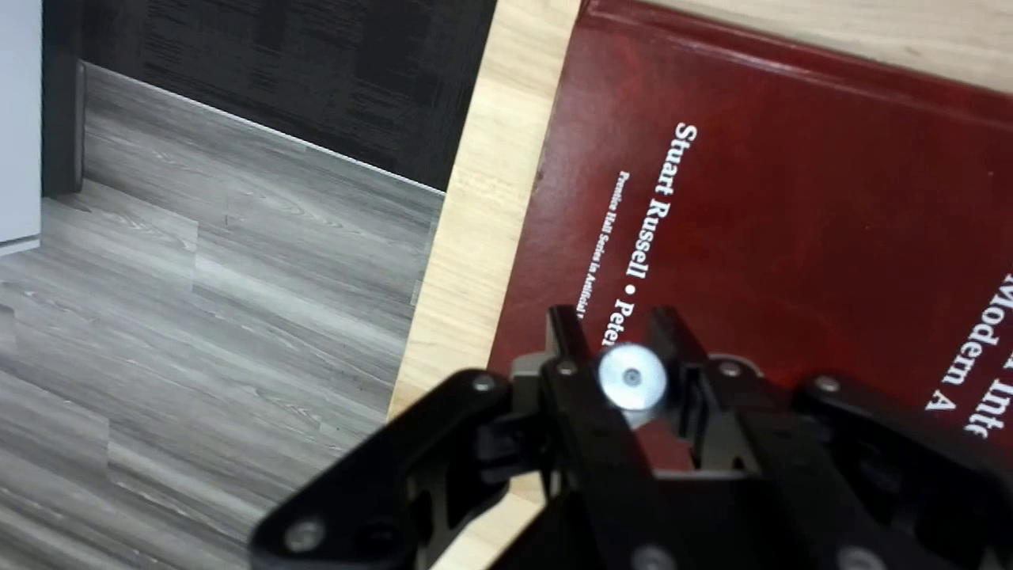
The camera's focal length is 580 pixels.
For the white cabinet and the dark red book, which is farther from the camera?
The white cabinet, by depth.
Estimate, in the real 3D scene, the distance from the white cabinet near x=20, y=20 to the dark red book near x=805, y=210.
Around 1564 millimeters.
